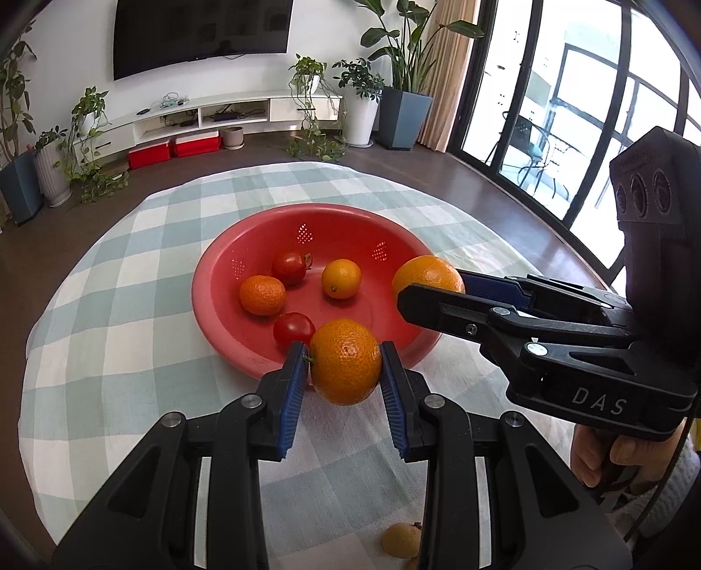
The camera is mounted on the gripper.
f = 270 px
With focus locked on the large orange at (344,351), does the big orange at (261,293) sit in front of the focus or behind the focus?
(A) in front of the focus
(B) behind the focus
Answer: B
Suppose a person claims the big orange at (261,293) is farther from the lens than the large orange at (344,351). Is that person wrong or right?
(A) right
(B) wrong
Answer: A
